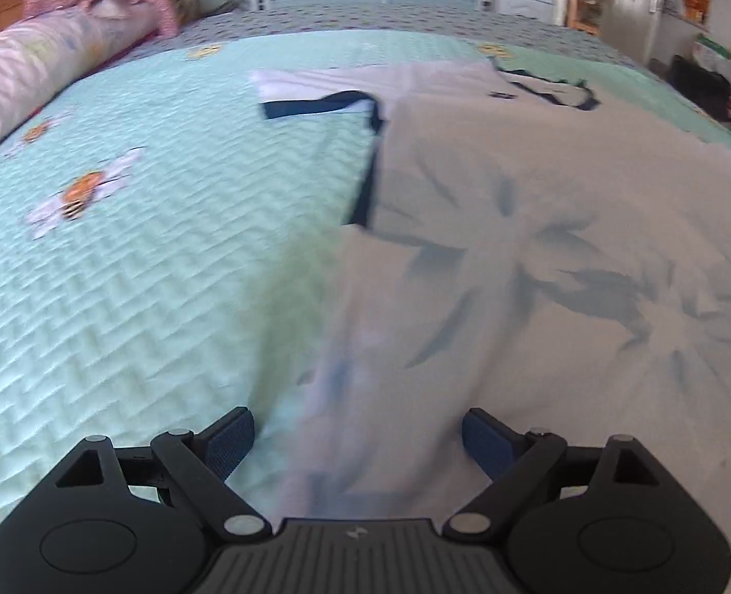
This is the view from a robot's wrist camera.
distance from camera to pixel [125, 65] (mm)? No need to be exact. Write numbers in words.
Six hundred sixty-five millimetres
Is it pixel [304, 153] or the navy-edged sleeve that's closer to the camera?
Pixel [304, 153]
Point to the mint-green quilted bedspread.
[131, 281]
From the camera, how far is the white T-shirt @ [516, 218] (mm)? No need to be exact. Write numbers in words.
Two hundred twenty millimetres
